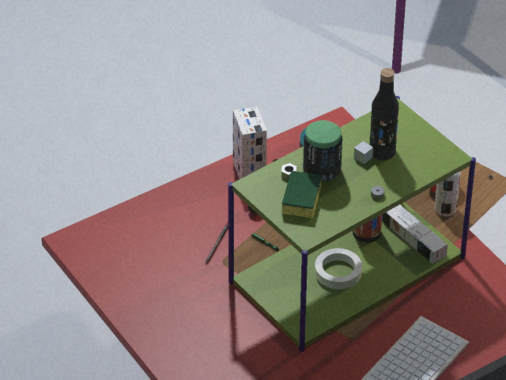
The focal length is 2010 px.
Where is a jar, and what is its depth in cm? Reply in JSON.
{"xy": [322, 150], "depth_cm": 437.2}
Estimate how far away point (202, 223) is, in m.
4.79
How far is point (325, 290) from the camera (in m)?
4.61
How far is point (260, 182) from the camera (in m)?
4.44
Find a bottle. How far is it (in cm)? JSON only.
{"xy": [384, 118], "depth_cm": 440.5}
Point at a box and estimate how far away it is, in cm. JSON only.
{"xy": [249, 141], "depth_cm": 478.4}
